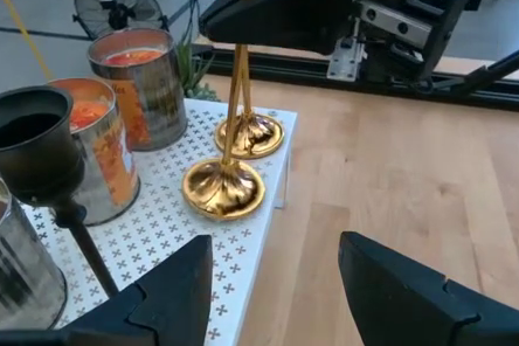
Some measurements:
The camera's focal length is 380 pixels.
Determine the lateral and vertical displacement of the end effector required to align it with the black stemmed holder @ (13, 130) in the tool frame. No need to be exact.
8 cm to the left, then 3 cm up.
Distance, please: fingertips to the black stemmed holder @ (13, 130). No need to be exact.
About 8 cm.
